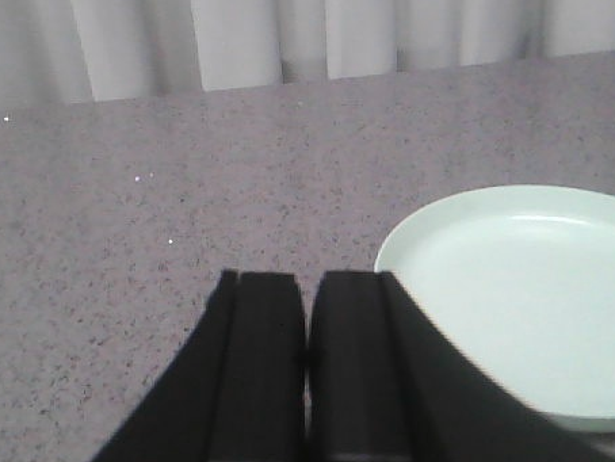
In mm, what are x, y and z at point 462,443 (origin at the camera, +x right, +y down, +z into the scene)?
(16, 21, 70)

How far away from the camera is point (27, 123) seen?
0.650m

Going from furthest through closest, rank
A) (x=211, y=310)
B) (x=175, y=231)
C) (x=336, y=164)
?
(x=336, y=164) > (x=175, y=231) > (x=211, y=310)

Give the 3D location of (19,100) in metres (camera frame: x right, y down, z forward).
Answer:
(-0.312, -0.141, 0.716)

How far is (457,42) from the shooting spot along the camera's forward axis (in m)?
0.684

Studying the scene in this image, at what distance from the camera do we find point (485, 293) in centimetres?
37.3

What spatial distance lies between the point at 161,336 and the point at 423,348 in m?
0.302

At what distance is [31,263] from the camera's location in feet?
1.459

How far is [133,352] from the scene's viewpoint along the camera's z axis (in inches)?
14.32

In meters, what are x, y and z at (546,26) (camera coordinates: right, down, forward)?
(0.257, -0.219, 0.697)

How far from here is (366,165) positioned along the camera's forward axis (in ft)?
1.688

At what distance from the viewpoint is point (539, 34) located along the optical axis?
0.706 meters

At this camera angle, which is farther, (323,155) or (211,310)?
(323,155)

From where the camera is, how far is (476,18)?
658 mm

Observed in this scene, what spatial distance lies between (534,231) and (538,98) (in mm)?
225

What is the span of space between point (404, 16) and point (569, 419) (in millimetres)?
502

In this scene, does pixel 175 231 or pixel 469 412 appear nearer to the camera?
pixel 469 412

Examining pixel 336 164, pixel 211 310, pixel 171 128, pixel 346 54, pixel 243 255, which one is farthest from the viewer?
pixel 346 54

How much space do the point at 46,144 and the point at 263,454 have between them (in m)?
0.588

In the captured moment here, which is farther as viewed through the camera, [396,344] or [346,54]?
[346,54]

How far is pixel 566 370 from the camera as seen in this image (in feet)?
1.061

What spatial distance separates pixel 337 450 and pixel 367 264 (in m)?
0.333

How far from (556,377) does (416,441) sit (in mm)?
266
